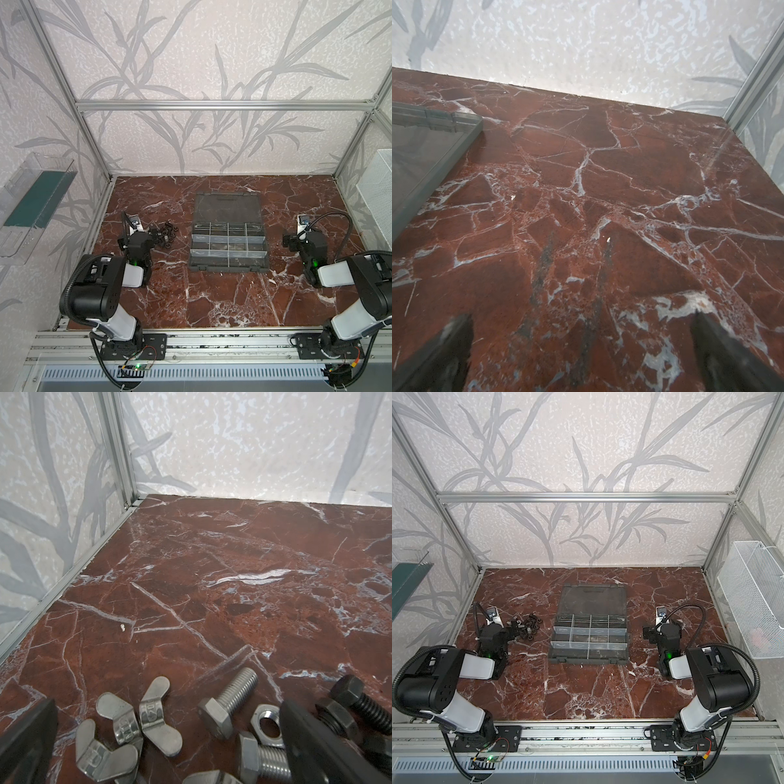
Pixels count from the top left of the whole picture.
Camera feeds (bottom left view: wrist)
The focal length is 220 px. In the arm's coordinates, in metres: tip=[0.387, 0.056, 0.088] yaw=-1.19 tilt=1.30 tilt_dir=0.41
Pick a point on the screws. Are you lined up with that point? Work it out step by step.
Screws: pixel (230, 706)
Where the gripper would land, going straight down: (181, 761)
Gap right in the image ≈ 0.036 m
Gap up in the image ≈ 0.025 m
Image right, in the arm's axes = (cos(yaw), sin(yaw)) = (cos(-1.19), sin(-1.19)) = (0.372, -0.928)
Image up, in the arm's axes = (-sin(yaw), cos(yaw)) = (0.928, 0.372)
Move = gap right · image right + gap up · image up = 0.036 · (0.372, -0.928) + 0.025 · (0.928, 0.372) = (0.037, -0.024) m
New position = tip + move = (0.387, 0.056) + (0.037, -0.024) = (0.424, 0.032) m
Distance to move = √(0.037² + (-0.024)²) = 0.044 m
Lined up (within 0.02 m)? 0.044 ≥ 0.02, so no
